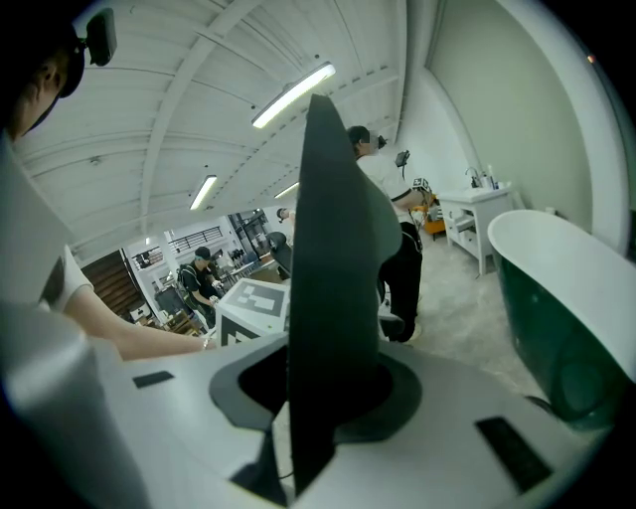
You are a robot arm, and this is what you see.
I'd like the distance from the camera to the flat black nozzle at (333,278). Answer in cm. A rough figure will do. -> 8 cm
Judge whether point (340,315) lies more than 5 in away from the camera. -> No
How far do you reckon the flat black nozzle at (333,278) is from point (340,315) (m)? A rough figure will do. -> 0.02 m
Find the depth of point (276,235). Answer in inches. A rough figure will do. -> 54 in
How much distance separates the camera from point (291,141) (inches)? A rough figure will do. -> 108 in
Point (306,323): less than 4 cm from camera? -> No
